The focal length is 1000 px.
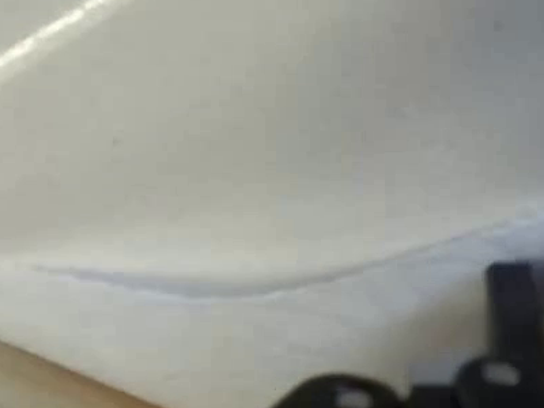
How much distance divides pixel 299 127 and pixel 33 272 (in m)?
0.055

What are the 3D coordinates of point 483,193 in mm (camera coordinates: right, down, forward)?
(35, -2, 161)

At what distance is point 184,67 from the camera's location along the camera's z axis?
156 millimetres

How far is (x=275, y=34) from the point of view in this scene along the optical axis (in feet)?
0.496

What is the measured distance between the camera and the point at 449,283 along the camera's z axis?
17.0 cm

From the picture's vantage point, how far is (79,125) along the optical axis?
6.43 inches

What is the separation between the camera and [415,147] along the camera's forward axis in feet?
0.518

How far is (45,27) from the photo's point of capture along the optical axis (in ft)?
0.510

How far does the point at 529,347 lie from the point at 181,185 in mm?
64

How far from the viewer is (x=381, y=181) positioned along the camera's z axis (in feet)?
0.532

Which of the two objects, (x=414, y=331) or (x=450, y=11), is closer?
(x=450, y=11)

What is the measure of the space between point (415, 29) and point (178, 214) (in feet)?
0.166

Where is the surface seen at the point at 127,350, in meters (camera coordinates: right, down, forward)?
(-0.025, 0.026, 0.186)

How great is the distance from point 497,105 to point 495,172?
0.012m

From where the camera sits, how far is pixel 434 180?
160 millimetres

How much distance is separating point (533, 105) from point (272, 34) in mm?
41

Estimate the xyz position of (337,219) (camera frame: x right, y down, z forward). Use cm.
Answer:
(1.1, 0.3, 16.7)

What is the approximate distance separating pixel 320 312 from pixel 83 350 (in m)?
0.044

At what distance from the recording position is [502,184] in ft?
0.523
